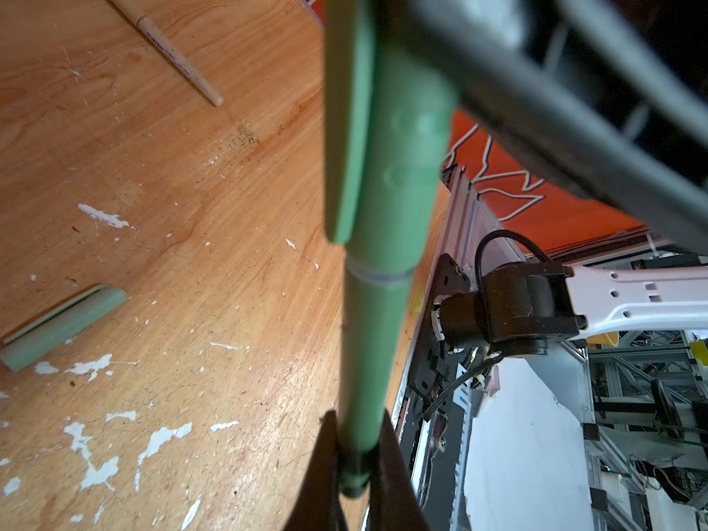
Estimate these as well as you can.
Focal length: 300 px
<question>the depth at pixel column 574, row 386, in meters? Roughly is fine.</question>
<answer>0.64 meters.</answer>
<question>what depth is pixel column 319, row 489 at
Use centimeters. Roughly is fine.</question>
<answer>6 centimeters.</answer>
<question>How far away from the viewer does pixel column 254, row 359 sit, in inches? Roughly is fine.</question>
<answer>9 inches.</answer>
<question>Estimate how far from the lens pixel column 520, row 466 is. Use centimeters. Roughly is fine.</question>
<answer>43 centimeters.</answer>
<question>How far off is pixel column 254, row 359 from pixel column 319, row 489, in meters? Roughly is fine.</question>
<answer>0.19 meters.</answer>
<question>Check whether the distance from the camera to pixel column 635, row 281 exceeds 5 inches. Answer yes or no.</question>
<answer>Yes.</answer>
